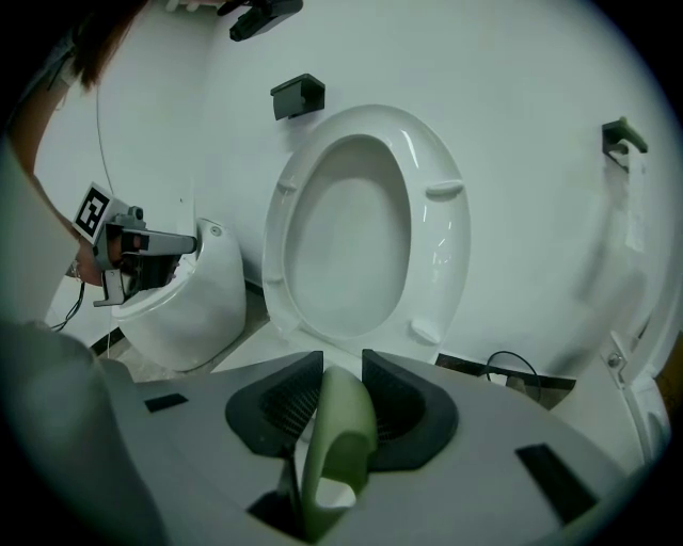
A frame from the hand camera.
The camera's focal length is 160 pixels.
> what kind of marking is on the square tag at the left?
a black and white blocky code
> What's the depth of pixel (376, 140) in this frame in cm? A rough figure will do.
The camera is 18 cm from pixel (376, 140).
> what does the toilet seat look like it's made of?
glossy white plastic
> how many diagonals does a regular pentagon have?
a regular pentagon has five diagonals.
> Estimate how far from the lens pixel (237, 277) is. Measure in cm. A rough figure will do.
67 cm.
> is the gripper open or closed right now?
it's partly closed, with its jaws around a green object.
> How far does pixel (460, 249) lie from the point of view of this shot in cm? A rough figure will do.
Estimated at 16 cm.
> is pixel (380, 399) behind the raised seat at (362, 225) depth-wise
No.
